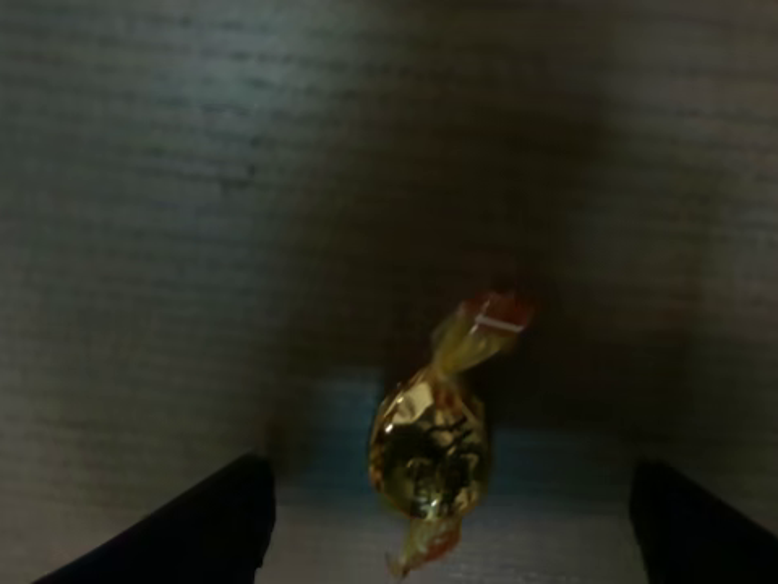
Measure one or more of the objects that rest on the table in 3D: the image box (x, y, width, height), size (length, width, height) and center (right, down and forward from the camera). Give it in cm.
- gold wrapped candy: [368, 294, 164, 284], [5.8, 2.0, 1.5], [0.7, 2.5, 9.2] cm

